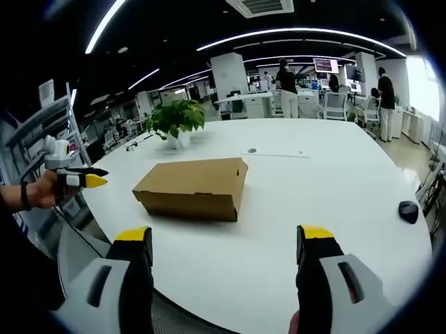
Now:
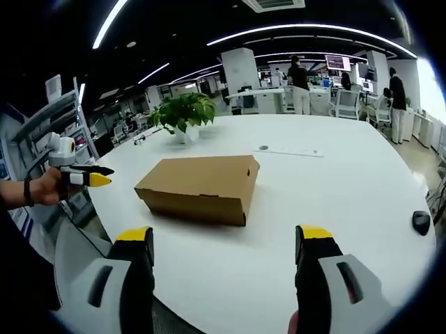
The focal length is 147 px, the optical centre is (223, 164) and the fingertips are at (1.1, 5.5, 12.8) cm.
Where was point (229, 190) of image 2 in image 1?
[221, 189]
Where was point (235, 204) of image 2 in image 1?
[227, 201]
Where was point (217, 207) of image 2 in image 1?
[211, 204]
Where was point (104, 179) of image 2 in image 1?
[100, 179]
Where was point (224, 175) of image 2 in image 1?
[216, 175]
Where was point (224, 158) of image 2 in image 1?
[216, 160]
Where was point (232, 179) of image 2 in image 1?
[223, 179]
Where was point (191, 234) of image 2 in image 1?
[188, 231]
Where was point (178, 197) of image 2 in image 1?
[174, 196]
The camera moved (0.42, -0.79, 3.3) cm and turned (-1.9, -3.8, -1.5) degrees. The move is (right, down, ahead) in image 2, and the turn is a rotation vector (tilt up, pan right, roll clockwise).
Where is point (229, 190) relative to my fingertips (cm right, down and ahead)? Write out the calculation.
Match in image 1: (221, 189)
Lens distortion: small
With the camera's turn undone = (221, 189) rotated by (1.9, 3.8, 1.5) degrees = (230, 184)
Parallax in y = 184 - 190 = -6 px, too small to triangulate
Depth by eye ≈ 26.7 cm
Right of the camera ≈ 1.1 cm
Down from the camera ≈ 4.9 cm
Offset = (right, down, depth) - fingertips = (1.1, 4.9, 26.7) - (1.1, 5.5, 12.8) = (0.0, -0.6, 13.9) cm
Between the fingers? no
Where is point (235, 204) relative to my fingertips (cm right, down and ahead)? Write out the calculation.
Match in image 1: (227, 201)
Lens distortion: small
With the camera's turn undone = (227, 201) rotated by (1.9, 3.8, 1.5) degrees = (236, 196)
Parallax in y = 196 - 204 = -8 px, too small to triangulate
Depth by eye ≈ 25.9 cm
Right of the camera ≈ 2.1 cm
Down from the camera ≈ 7.4 cm
Offset = (right, down, depth) - fingertips = (2.1, 7.4, 25.9) - (1.1, 5.5, 12.8) = (1.0, 1.9, 13.1) cm
Between the fingers? no
